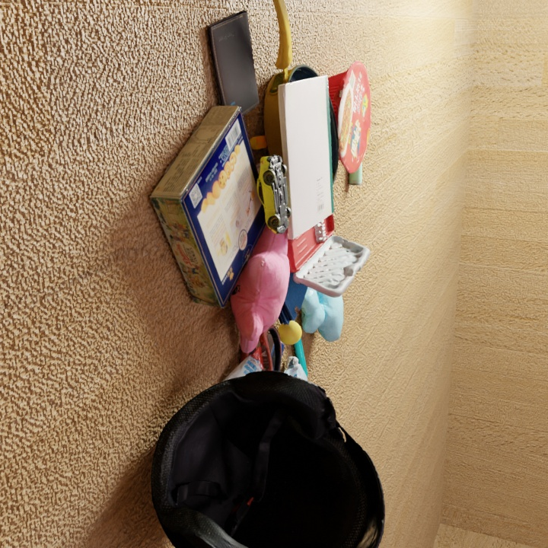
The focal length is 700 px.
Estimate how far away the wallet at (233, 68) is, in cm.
89.7
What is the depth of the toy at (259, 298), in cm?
96.8
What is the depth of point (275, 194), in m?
0.906
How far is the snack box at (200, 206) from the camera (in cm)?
86.8
